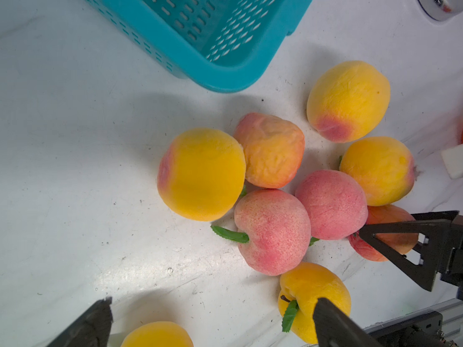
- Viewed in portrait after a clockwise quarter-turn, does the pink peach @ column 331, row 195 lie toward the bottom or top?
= bottom
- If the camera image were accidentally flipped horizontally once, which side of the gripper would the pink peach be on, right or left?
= left
